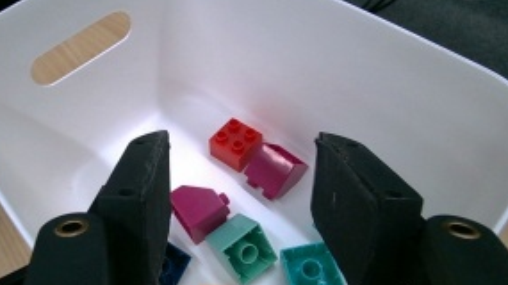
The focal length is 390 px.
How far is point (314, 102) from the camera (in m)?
0.26
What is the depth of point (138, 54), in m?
0.31
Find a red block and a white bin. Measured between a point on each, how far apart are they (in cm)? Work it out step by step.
Red block: at (236, 139), depth ≈ 30.7 cm
White bin: at (246, 48), depth ≈ 28.2 cm
Gap across the image ≈ 6.6 cm
Depth gap = 30.7 − 28.2 = 2.5 cm
Distance = √(gap across the image² + depth gap²) = √(6.6² + 2.5²) = 7.1 cm
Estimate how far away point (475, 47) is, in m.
1.29
